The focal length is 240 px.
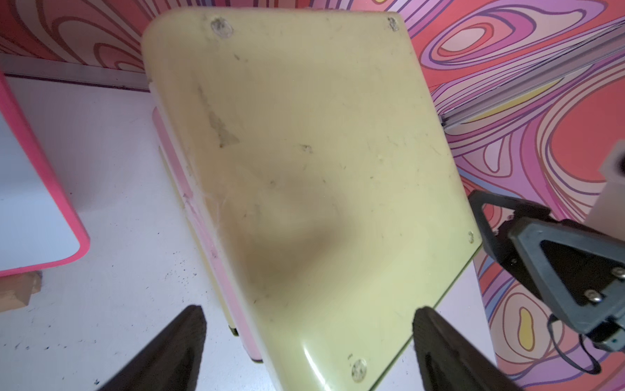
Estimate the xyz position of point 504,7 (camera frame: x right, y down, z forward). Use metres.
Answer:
(0.275, -0.251, 0.325)

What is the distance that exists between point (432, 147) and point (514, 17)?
34.5 centimetres

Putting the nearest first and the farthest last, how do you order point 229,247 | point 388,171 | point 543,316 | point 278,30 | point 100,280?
point 229,247, point 278,30, point 388,171, point 100,280, point 543,316

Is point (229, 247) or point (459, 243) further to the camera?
point (459, 243)

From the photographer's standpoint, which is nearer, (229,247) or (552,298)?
(229,247)

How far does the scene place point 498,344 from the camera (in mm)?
618

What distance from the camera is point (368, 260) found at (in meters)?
0.13

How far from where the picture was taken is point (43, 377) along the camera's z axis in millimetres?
218

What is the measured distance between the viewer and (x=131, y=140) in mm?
276

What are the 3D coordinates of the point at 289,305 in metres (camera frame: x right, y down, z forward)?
(-0.010, 0.046, 0.108)

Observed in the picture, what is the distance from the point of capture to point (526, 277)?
0.21m

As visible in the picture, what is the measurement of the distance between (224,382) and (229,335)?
0.05m

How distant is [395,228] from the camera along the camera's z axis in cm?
14.9

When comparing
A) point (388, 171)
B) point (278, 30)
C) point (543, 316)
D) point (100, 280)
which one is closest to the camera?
point (278, 30)

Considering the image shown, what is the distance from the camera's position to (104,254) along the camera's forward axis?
0.25 meters

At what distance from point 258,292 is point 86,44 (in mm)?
337

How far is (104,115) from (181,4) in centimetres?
14.6

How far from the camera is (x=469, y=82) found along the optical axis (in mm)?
515

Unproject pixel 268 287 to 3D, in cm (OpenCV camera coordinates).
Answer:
(-1.9, 3.8, 10.5)

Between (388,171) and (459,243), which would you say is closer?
(388,171)

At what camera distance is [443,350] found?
7.7 cm

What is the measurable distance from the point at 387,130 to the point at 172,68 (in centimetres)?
12.6

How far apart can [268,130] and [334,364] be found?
0.361 feet
